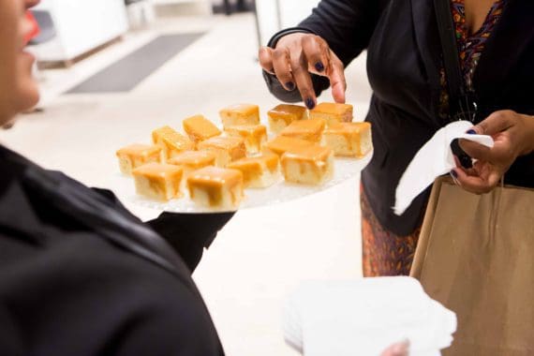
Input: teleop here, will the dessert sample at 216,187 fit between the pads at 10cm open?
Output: yep
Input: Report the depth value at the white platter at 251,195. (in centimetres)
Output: 97cm
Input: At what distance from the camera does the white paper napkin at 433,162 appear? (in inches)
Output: 35in
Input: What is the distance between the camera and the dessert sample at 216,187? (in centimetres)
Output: 92cm
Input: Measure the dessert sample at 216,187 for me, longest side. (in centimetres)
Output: 6cm
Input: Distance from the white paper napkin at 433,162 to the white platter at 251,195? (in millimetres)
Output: 212mm
